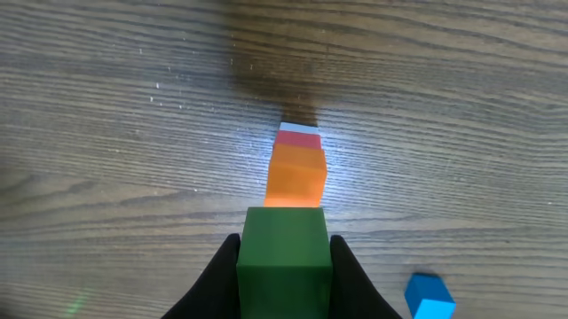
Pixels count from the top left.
**The surface at (549, 221) vs the orange cube @ (297, 175): how much deeper into the scene is the first?**
8.0 centimeters

**Which one is farther, camera-wise: the blue cube @ (430, 298) or the green cube @ (284, 255)?**
the blue cube

**Find the depth of the surface at (252, 108).**
19.7 centimeters

**Which object, the surface at (35, 179) or the surface at (87, 49), has more distance to the camera?**
the surface at (35, 179)

**Depth of the surface at (437, 200) from the viewer?**
21.5 centimeters

**please estimate depth for the surface at (35, 15)**
18.4 centimeters

